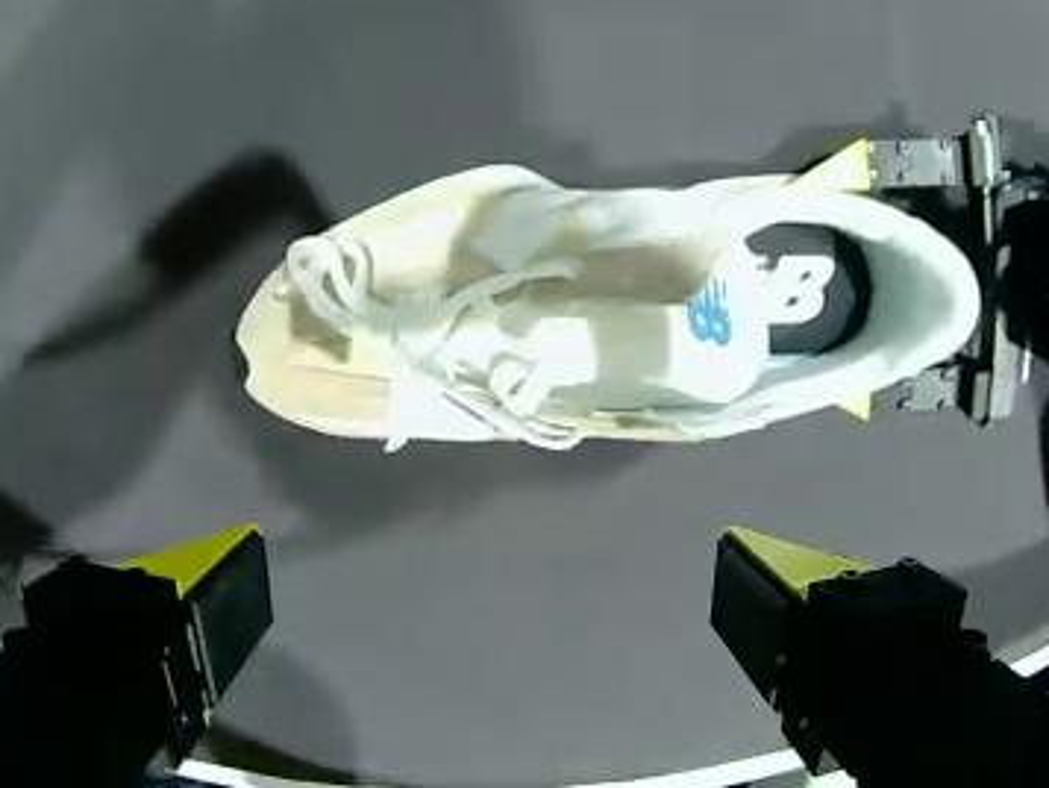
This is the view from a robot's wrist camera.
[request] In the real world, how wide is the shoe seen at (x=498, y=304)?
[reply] 83 millimeters
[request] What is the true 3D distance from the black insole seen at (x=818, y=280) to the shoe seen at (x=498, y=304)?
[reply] 140 millimeters
